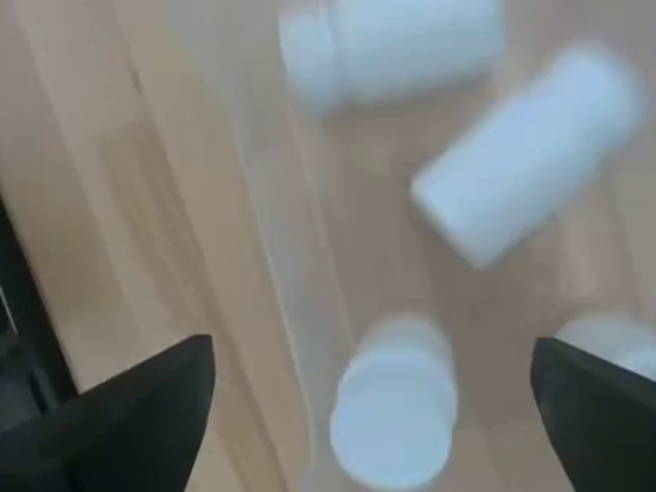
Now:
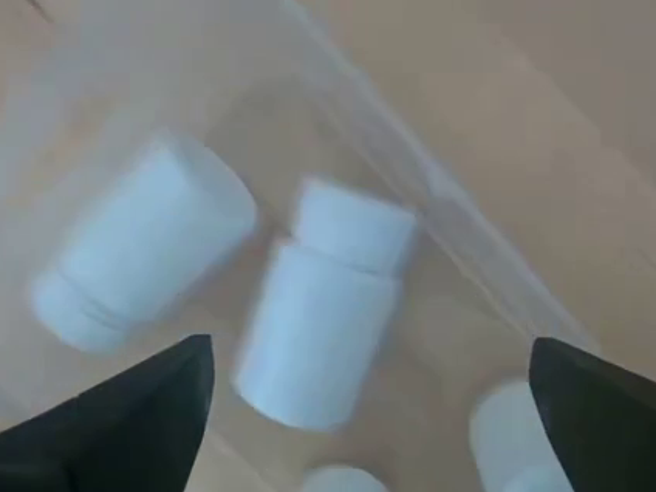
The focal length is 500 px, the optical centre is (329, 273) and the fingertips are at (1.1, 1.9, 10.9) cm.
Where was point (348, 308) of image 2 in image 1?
[548, 171]
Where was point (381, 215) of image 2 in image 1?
[614, 108]
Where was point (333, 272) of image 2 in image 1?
[555, 133]
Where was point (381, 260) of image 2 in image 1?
[594, 146]
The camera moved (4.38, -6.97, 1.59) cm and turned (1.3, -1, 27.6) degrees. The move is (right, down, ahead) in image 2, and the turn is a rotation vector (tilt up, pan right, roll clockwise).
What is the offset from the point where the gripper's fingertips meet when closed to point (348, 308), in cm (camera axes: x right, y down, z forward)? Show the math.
Same point in image 1: (548, 171)
Lens distortion: small
Corrected for the turn = (548, 171) rotated by (-1.3, 1, -27.6) degrees = (487, 90)
Disparity in y = 90 - 308 = -218 px
Pixels from centre = 90 - 273 = -183 px
Depth = (focal length * move down - pixels from centre * move ahead) / disparity = (500 * (-6.97) - (-183) * 1.59) / (-218) = (-3485 - (-290.97)) / (-218) = -3194.03 / (-218) = 14.7 cm
Right of the camera = (x - centre x) * depth / focal length = (348 - 329) * 14.7 / 500 = 0.6 cm
Down from the camera = (y - centre y) * depth / focal length = (308 - 273) * 14.7 / 500 = 1.0 cm
Offset = (right, down, depth) - fingertips = (0.6, 1.0, 14.7) - (1.1, 1.9, 10.9) = (-0.5, -0.9, 3.8) cm
Between the fingers? no
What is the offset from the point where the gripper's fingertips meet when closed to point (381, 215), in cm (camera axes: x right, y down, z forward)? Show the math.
Same point in image 1: (614, 108)
Lens distortion: small
Corrected for the turn = (614, 108) rotated by (-1.3, 1, -27.6) degrees = (516, 4)
Disparity in y = 4 - 215 = -211 px
Pixels from centre = 4 - 273 = -269 px
Depth = (focal length * move down - pixels from centre * move ahead) / disparity = (500 * (-6.97) - (-269) * 1.59) / (-211) = (-3485 - (-427.71)) / (-211) = -3057.29 / (-211) = 14.5 cm
Right of the camera = (x - centre x) * depth / focal length = (381 - 329) * 14.5 / 500 = 1.5 cm
Down from the camera = (y - centre y) * depth / focal length = (215 - 273) * 14.5 / 500 = -1.7 cm
Offset = (right, down, depth) - fingertips = (1.5, -1.7, 14.5) - (1.1, 1.9, 10.9) = (0.4, -3.6, 3.6) cm
Between the fingers? no
